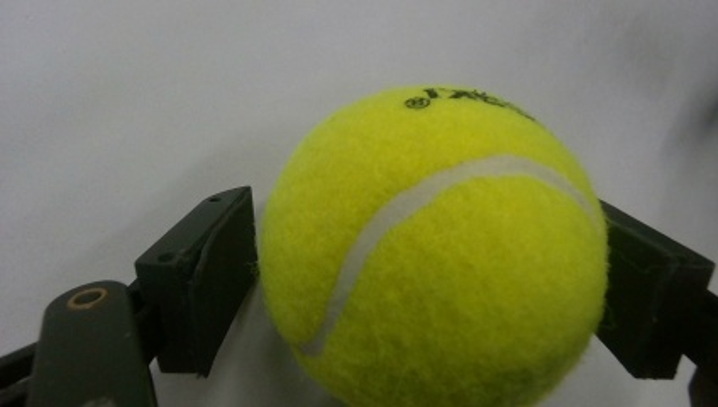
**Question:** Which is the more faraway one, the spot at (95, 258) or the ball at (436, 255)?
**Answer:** spot at (95, 258)

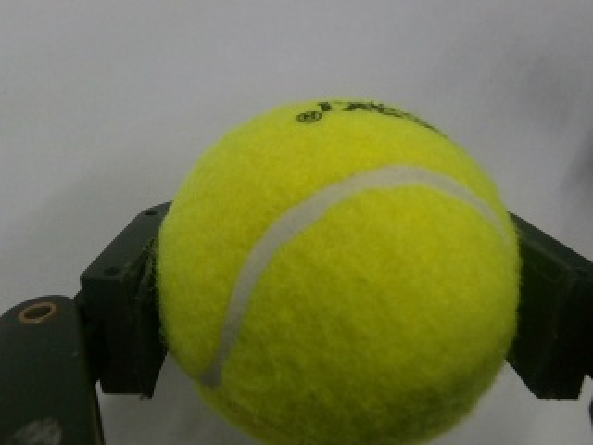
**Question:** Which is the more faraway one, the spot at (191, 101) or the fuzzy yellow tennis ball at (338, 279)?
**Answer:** spot at (191, 101)

